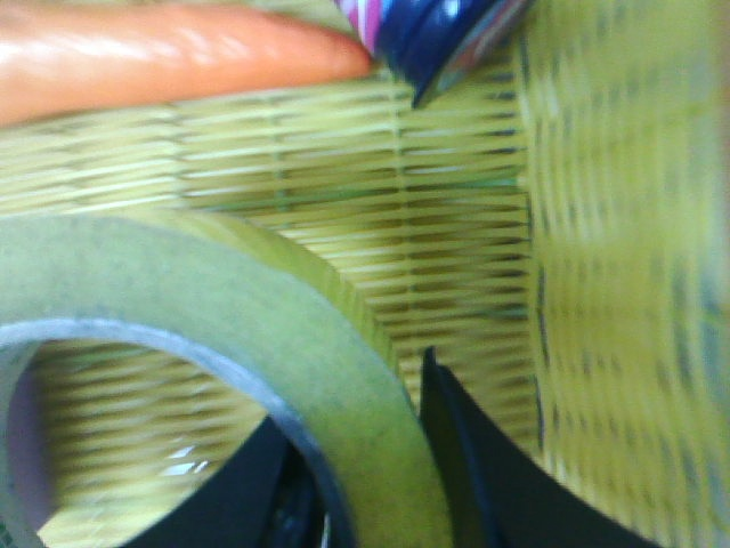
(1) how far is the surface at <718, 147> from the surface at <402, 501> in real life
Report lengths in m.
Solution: That's roughly 0.092 m.
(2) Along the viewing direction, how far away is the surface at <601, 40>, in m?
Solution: 0.139 m, roughly.
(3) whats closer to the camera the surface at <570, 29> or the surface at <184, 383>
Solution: The surface at <570, 29> is in front.
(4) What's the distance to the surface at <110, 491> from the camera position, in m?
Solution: Looks like 0.187 m.
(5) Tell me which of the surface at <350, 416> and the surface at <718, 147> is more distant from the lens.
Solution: The surface at <718, 147>, by depth.
